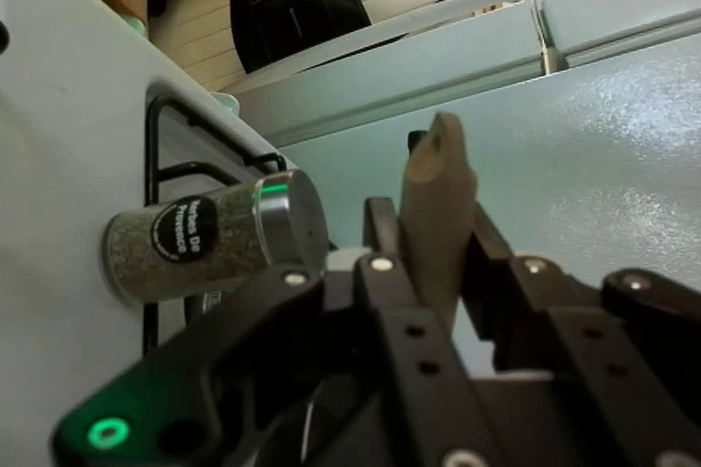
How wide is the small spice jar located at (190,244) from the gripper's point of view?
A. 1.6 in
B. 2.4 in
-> A
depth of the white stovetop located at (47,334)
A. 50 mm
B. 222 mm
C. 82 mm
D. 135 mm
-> B
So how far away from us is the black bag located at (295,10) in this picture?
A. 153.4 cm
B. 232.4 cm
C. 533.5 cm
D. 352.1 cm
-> A
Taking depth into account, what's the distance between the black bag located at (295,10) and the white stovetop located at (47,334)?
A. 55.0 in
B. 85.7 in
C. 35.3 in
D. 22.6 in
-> A
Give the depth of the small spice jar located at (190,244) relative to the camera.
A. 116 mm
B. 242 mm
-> B
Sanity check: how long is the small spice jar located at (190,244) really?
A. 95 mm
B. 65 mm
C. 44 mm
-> A
